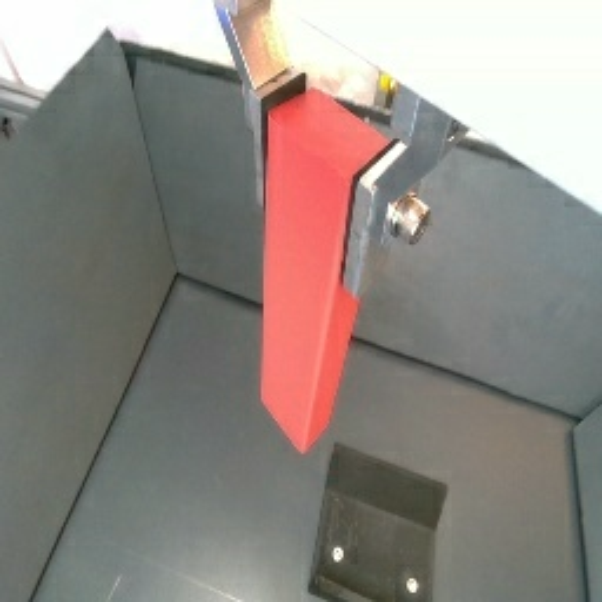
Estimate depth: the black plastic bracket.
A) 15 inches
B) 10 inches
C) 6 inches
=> A) 15 inches
